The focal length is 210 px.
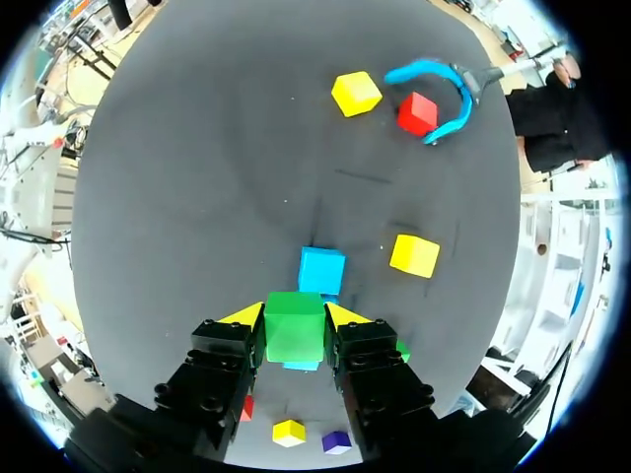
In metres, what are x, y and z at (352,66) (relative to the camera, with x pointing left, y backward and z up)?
(-0.055, -0.169, 0.176)

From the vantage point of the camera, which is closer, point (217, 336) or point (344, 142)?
point (217, 336)

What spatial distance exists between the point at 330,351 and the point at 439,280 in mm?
176

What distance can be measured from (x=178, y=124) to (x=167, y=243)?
0.118 meters

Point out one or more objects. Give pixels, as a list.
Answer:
- red cube (247, 406)
- small yellow cube (288, 432)
- purple cube (335, 441)

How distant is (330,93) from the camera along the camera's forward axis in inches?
6.70

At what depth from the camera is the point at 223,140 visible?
0.166 meters

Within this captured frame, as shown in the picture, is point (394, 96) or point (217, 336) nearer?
point (217, 336)

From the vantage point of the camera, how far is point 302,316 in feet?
0.287

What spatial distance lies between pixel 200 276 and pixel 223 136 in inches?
5.07

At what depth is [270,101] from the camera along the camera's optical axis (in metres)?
0.167

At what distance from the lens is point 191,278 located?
170 mm

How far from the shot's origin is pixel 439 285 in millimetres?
187

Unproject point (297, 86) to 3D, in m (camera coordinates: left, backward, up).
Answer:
(0.004, -0.168, 0.139)

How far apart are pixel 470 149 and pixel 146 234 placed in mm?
382

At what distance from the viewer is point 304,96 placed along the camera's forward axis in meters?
0.169

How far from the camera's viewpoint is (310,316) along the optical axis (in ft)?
0.287
